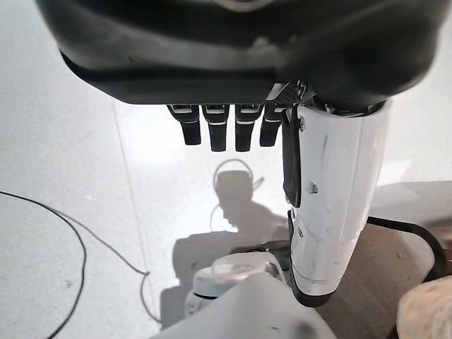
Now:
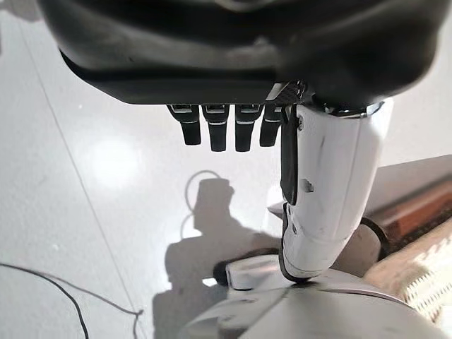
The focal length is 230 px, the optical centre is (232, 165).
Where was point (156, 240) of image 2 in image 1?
[179, 211]
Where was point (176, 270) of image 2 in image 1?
[193, 245]
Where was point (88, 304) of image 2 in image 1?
[106, 256]
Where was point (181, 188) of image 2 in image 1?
[211, 169]
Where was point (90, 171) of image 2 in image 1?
[130, 134]
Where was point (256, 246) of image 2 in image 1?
[277, 238]
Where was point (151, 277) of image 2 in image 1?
[168, 245]
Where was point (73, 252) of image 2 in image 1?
[103, 205]
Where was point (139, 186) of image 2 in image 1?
[172, 155]
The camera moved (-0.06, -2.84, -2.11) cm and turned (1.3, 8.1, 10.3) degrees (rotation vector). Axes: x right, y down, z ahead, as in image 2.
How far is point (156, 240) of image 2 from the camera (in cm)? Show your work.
Same point in image 1: (179, 211)
Lens distortion: small
Corrected for the turn = (179, 211) rotated by (-1.3, -8.1, -10.3) degrees = (153, 231)
Shift in y = 231 - 240 = -9 px, too small to triangulate
Estimated depth ~ 54.9 cm
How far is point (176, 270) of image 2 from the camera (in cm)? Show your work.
Same point in image 1: (193, 245)
Lens distortion: small
Corrected for the turn = (193, 245) rotated by (-1.3, -8.1, -10.3) degrees = (174, 262)
Shift in y = 262 - 270 = -8 px, too small to triangulate
Estimated depth ~ 53.6 cm
